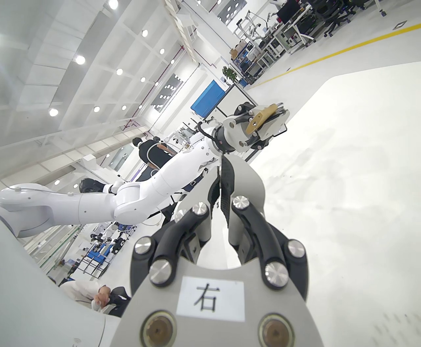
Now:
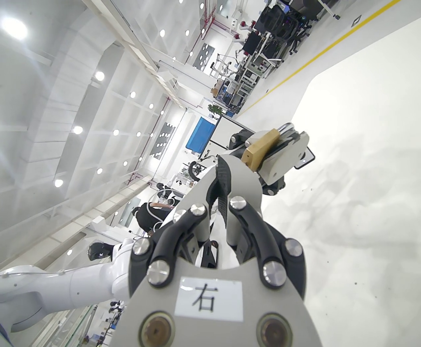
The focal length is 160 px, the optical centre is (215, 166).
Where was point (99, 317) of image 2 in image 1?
[77, 245]
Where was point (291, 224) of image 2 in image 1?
[265, 200]
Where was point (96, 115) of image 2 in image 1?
[102, 48]
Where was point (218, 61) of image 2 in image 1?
[247, 19]
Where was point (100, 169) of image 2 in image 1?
[97, 107]
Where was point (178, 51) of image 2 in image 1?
out of view
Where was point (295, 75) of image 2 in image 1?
[321, 61]
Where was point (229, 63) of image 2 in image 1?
[258, 25]
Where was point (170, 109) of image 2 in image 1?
[182, 61]
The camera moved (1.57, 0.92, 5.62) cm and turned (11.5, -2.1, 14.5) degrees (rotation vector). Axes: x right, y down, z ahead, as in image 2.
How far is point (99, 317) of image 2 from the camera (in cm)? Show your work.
In image 1: (77, 245)
Lens distortion: too large to triangulate
Depth by eye ≈ 322.7 cm
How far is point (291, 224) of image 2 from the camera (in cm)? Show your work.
In image 1: (265, 200)
Lens distortion: small
Corrected for the turn = (265, 200) rotated by (-11.5, 2.1, -14.5) degrees = (286, 220)
Shift in x = 286 − 291 = -5 px, too small to triangulate
Depth by eye ≈ 32.2 cm
